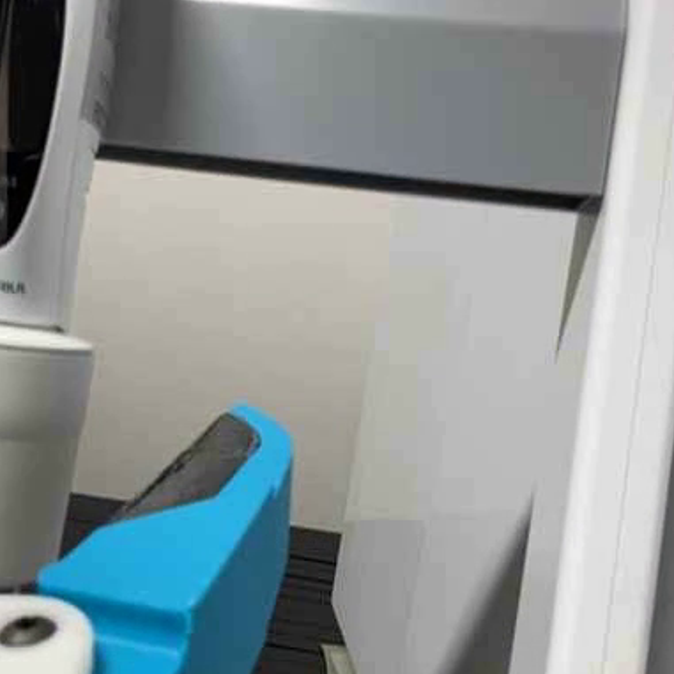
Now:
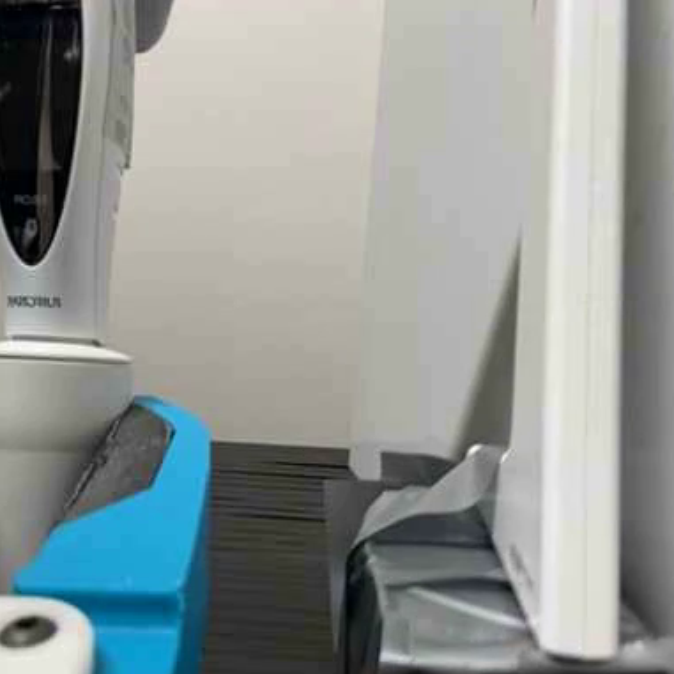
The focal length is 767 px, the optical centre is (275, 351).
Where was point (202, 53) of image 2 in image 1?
hidden
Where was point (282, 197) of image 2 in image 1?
[298, 241]
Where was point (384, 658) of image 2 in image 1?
out of view
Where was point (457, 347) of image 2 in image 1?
[448, 576]
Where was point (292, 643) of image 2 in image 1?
out of view
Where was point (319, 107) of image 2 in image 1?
hidden
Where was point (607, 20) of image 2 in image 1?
[647, 434]
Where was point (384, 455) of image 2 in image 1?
out of view
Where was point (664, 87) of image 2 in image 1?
out of view
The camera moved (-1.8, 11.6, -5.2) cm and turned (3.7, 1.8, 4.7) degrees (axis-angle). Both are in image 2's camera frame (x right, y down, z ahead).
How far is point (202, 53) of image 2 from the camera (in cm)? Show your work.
Match in image 1: hidden, so can't triangulate
Depth ~ 90.3 cm
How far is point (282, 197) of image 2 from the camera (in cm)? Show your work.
Match in image 1: (298, 241)
Lens distortion: small
With the camera's turn undone = (298, 241) rotated by (-3.7, -1.8, -4.7) degrees = (267, 291)
Shift in y = 291 - 197 = 94 px
Pixels from centre = 291 - 351 = -60 px
Depth = (focal length * move down - pixels from centre * move ahead) / shift = (767 * 11.6 - (-60) * (-5.2)) / 94 = (8897.2 - 312) / 94 = 8585.2 / 94 = 91.3 cm
